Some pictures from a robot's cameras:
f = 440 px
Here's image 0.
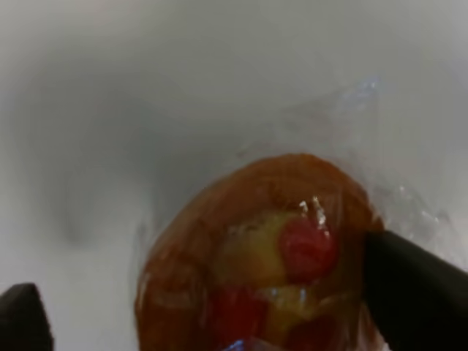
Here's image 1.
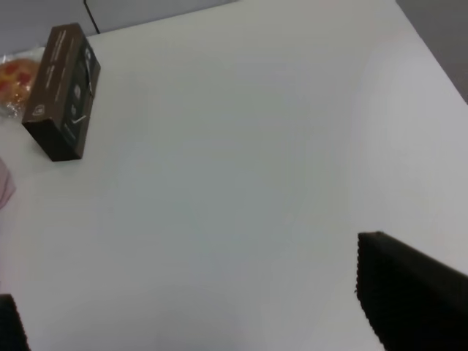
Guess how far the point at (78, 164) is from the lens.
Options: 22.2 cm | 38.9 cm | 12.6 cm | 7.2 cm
38.9 cm
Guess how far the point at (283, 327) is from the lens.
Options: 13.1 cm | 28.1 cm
28.1 cm
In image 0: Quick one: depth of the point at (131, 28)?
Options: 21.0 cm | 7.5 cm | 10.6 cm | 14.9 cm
14.9 cm
